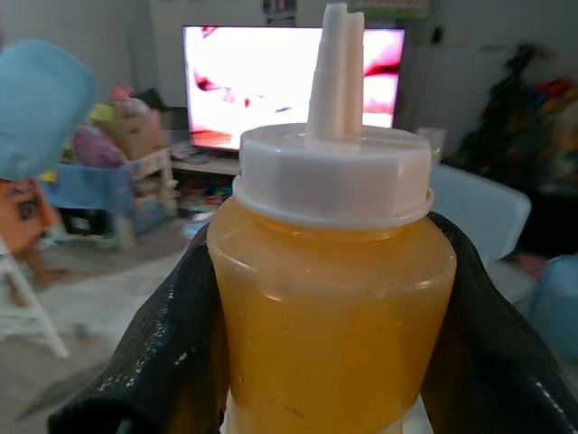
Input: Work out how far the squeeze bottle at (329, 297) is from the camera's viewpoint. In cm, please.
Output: 5.6
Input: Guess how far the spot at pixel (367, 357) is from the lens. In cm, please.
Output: 6.1
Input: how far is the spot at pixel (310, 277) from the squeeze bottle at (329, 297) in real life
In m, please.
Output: 0.004
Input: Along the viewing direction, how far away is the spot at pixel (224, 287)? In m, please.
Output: 0.063
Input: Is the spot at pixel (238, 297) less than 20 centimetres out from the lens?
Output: yes
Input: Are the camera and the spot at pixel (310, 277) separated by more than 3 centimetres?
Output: yes
